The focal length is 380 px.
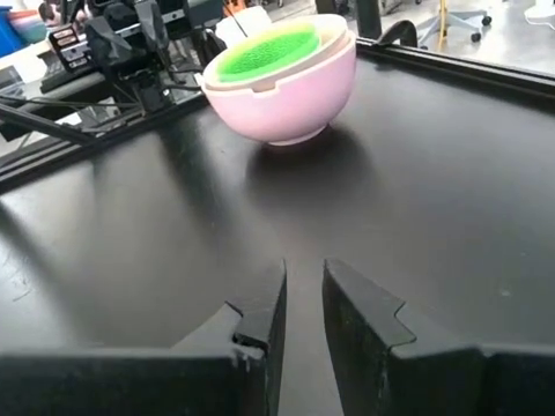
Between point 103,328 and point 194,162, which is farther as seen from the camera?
point 194,162

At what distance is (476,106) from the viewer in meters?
0.398

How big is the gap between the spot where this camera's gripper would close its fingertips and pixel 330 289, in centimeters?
2.1

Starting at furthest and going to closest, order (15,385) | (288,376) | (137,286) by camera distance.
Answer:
(137,286) → (288,376) → (15,385)

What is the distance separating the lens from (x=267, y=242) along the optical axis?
316 millimetres

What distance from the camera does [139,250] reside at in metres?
0.356

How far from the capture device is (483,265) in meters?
0.243

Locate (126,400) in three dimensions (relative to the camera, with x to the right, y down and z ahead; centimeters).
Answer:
(-1.4, 1.8, 3.4)

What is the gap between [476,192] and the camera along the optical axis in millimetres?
296

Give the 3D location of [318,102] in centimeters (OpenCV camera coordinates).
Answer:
(4.1, -10.7, 38.2)

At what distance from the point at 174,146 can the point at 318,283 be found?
14.27 inches

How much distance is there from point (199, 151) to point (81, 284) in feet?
0.769

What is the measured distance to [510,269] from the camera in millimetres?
235

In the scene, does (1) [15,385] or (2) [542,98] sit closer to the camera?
(1) [15,385]

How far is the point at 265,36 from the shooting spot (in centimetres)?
45.4

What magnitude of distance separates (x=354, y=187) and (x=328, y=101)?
0.104 m

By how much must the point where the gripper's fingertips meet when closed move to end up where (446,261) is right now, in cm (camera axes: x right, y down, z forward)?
(10.6, 1.7, 14.2)

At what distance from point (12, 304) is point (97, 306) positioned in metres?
0.107

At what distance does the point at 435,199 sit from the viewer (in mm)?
303

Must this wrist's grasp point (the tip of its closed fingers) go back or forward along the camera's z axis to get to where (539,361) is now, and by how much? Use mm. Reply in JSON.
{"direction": "back", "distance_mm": 75}

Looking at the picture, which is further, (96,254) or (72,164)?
(72,164)

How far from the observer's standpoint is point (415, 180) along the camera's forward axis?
0.328 metres

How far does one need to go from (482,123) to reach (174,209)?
0.323m

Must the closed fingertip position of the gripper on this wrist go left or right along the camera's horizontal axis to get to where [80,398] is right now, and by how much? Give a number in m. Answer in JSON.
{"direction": "left", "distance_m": 0.024}

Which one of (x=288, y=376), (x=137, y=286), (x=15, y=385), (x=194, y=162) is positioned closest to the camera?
(x=15, y=385)

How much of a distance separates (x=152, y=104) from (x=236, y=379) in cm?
67.7

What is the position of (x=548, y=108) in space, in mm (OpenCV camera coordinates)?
(256, -95, 363)
